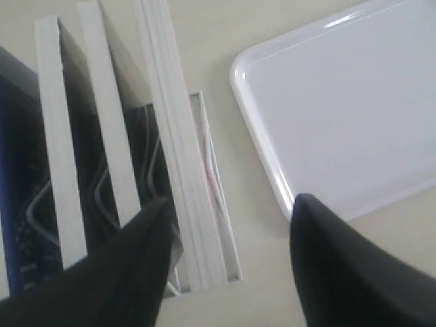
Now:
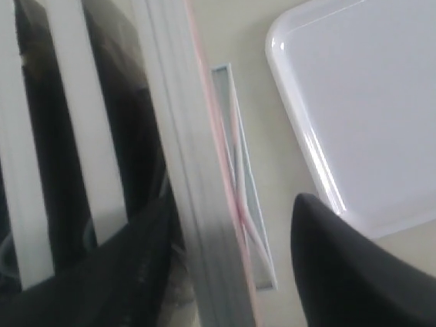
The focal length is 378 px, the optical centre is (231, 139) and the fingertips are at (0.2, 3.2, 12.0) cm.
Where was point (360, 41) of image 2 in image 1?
[306, 72]
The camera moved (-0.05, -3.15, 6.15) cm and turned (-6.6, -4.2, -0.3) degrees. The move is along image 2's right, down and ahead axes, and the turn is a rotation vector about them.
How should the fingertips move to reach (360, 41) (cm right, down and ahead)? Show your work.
Same point in image 1: (306, 72)
Lens distortion: small
With the camera's turn undone = (306, 72) rotated by (6.6, 4.2, 0.3) degrees = (338, 25)
Shift in x = 338 − 360 = -22 px
Pixels from centre = 338 − 231 = 107 px
Depth = (focal length × move right − pixels from centre × move ahead) / shift = (378 × (-0.05) − 107 × 6.15) / (-22) = (-18.9 − 658.05) / (-22) = -676.95 / (-22) = 30.8 cm
Right of the camera = (x − centre x) × depth / focal length = (360 − 231) × 30.8 / 378 = 10.5 cm
Down from the camera = (y − centre y) × depth / focal length = (41 − 139) × 30.8 / 378 = -8.0 cm
From the fingertips = (right, down, depth) − fingertips = (10.5, -8.0, 30.8) − (0.2, 3.2, 12.0) = (10.3, -11.2, 18.8) cm
Between the fingers? no
